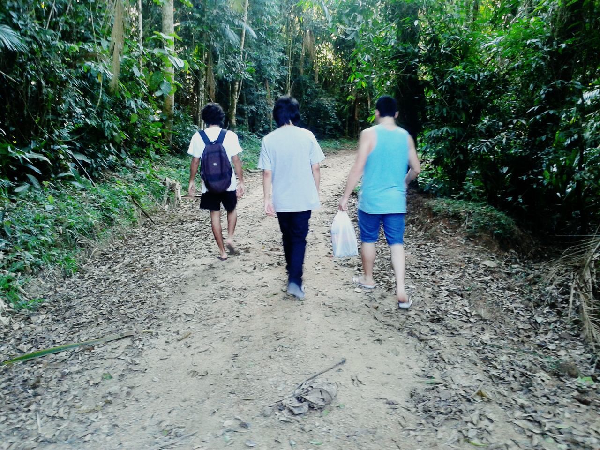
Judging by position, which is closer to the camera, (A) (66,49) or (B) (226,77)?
(A) (66,49)

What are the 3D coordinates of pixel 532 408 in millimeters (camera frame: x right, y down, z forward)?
(1516, 1195, 2811)

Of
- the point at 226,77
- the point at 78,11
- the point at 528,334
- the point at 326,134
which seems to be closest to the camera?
the point at 528,334

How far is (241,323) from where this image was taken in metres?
3.94

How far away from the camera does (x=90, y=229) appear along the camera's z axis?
631 cm

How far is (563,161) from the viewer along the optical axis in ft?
16.2

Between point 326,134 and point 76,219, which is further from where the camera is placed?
point 326,134

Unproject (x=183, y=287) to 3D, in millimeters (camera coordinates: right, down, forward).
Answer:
(-1302, 700, 4824)

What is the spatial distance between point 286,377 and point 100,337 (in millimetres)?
1943

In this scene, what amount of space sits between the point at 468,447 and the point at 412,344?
111 centimetres

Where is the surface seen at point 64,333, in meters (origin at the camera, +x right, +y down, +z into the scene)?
(-2.26, 1.05, 4.14)

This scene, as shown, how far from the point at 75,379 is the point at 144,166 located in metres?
6.70

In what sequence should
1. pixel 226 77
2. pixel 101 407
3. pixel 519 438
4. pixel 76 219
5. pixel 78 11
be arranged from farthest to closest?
pixel 226 77 > pixel 78 11 > pixel 76 219 > pixel 101 407 > pixel 519 438

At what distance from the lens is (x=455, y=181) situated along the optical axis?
680 cm

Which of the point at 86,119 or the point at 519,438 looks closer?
the point at 519,438

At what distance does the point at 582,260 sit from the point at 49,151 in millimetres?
7980

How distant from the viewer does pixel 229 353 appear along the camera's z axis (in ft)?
11.5

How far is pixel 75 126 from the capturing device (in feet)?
25.8

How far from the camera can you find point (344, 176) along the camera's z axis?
37.3ft

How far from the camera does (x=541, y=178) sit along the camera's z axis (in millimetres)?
5617

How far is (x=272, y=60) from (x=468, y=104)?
12911 mm

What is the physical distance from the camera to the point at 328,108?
2211cm

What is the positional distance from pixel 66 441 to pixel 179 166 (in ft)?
29.9
